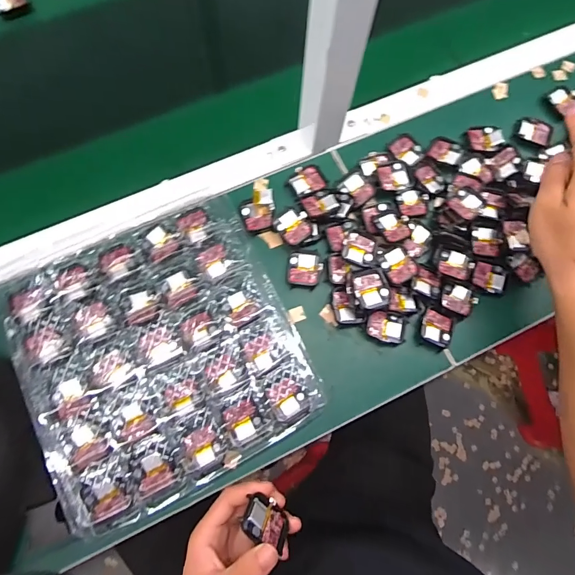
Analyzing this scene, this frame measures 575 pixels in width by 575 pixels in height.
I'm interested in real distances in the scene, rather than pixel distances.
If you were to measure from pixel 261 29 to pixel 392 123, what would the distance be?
1.691ft

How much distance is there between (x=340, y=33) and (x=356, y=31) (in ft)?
0.055

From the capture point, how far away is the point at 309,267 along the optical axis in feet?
1.448

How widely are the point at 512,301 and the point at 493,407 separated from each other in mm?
833

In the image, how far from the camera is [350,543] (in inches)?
20.68

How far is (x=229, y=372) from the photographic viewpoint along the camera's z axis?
0.398m

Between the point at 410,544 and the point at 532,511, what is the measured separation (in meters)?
0.794

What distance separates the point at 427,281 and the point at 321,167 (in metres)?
0.187

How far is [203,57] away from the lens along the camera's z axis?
0.830 meters

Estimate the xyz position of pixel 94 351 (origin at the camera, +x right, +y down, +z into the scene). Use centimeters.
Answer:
(-19.8, 6.6, 39.6)

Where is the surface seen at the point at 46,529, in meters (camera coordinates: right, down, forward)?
(-0.226, 0.228, 0.363)

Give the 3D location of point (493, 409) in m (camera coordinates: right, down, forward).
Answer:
(0.603, 0.357, 1.131)

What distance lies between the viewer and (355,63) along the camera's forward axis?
368 mm

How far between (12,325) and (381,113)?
49.8 centimetres

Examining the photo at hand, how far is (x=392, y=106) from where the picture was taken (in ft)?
1.663

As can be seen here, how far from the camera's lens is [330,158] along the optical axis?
1.587ft

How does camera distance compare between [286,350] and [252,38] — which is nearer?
[286,350]

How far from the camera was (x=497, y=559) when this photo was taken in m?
1.007

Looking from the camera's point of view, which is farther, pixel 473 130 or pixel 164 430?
pixel 473 130

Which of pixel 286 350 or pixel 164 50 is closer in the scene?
pixel 286 350

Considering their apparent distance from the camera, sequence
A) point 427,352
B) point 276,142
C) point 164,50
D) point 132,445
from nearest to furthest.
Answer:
point 132,445 < point 427,352 < point 276,142 < point 164,50

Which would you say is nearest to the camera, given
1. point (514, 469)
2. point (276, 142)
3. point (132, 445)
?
point (132, 445)

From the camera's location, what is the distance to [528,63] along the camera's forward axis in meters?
0.540
